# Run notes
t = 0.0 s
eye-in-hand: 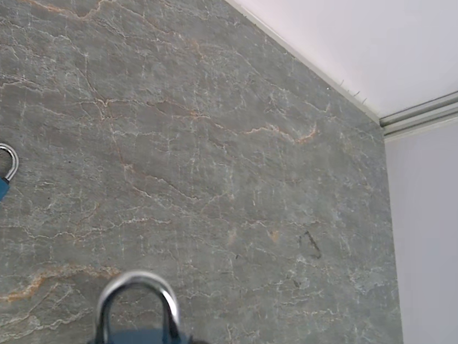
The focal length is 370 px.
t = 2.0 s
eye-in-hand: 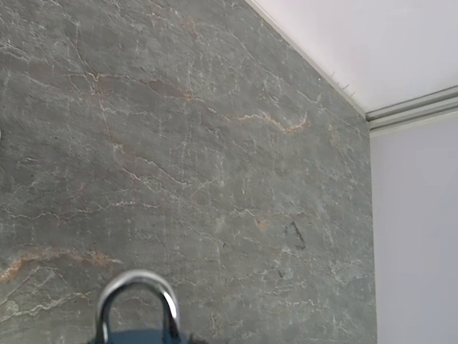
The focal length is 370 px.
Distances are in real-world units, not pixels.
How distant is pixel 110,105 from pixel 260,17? 33.6 centimetres
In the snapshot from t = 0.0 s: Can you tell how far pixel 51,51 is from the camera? 33.6 centimetres
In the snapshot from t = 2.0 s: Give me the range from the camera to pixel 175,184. 40.0 centimetres
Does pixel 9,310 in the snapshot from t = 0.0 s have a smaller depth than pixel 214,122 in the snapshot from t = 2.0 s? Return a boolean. true
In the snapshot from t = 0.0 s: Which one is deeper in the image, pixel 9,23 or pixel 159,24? pixel 159,24
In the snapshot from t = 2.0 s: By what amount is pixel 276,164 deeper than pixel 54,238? 27.1 centimetres
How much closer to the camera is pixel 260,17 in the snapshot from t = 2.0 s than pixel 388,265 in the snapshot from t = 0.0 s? 11.2 centimetres
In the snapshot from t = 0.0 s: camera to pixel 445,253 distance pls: 71.7 centimetres
